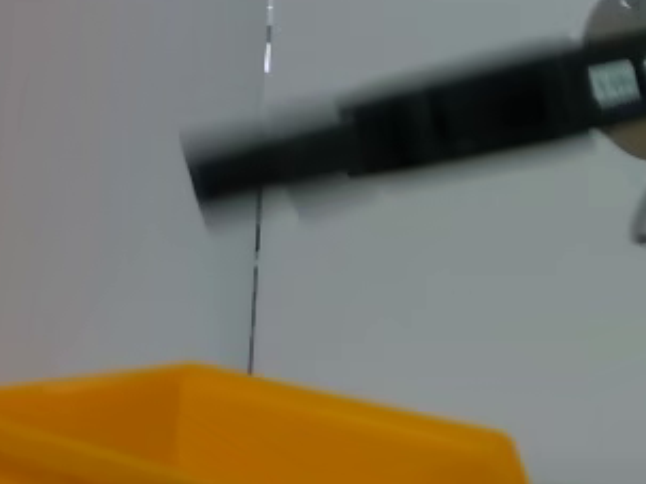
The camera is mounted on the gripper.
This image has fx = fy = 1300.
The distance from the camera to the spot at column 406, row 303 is 0.914 m.
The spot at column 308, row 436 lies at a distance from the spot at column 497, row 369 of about 0.354 m.
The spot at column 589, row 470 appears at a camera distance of 0.869 m.
